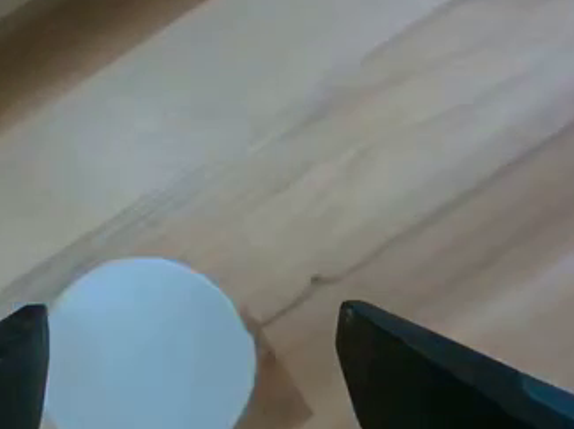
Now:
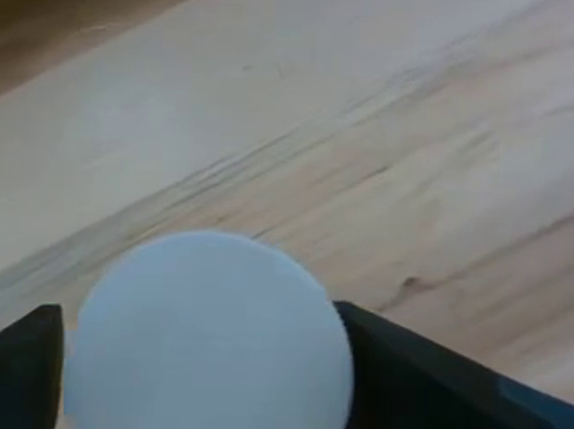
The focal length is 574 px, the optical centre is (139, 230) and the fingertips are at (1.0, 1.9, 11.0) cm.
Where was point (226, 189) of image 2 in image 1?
[157, 217]
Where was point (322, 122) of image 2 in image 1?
[231, 152]
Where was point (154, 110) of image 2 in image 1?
[93, 156]
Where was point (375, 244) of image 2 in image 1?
[283, 251]
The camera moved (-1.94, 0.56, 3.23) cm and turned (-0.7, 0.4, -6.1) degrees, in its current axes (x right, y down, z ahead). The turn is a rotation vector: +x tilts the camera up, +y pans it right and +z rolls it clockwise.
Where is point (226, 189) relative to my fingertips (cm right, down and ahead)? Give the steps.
Same point in image 1: (157, 217)
Lens distortion: small
Corrected for the turn = (157, 217) rotated by (0.7, -0.4, 6.1) degrees = (155, 212)
Disparity in x = 155 - 226 = -71 px
Pixels from centre = 155 - 139 = 16 px
Depth = (focal length · move right - pixels from centre · move ahead) / disparity = (574 · (-1.94) - 16 · 3.23) / (-71) = (-1113.56 - 51.68) / (-71) = -1165.24 / (-71) = 16.4 cm
Right of the camera = (x - centre x) · depth / focal length = (226 - 139) · 16.4 / 574 = 2.5 cm
Down from the camera = (y - centre y) · depth / focal length = (189 - 230) · 16.4 / 574 = -1.2 cm
Offset = (right, down, depth) - fingertips = (2.5, -1.2, 16.4) - (1.0, 1.9, 11.0) = (1.5, -3.1, 5.4) cm
Between the fingers? no
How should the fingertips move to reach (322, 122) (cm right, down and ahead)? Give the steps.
Same point in image 1: (231, 152)
Lens distortion: small
Corrected for the turn = (231, 152) rotated by (0.7, -0.4, 6.1) degrees = (235, 155)
Disparity in x = 235 - 322 = -87 px
Pixels from centre = 235 - 139 = 96 px
Depth = (focal length · move right - pixels from centre · move ahead) / disparity = (574 · (-1.94) - 96 · 3.23) / (-87) = (-1113.56 - 310.08) / (-87) = -1423.64 / (-87) = 16.4 cm
Right of the camera = (x - centre x) · depth / focal length = (322 - 139) · 16.4 / 574 = 5.2 cm
Down from the camera = (y - centre y) · depth / focal length = (122 - 230) · 16.4 / 574 = -3.1 cm
Offset = (right, down, depth) - fingertips = (5.2, -3.1, 16.4) - (1.0, 1.9, 11.0) = (4.2, -5.0, 5.4) cm
Between the fingers? no
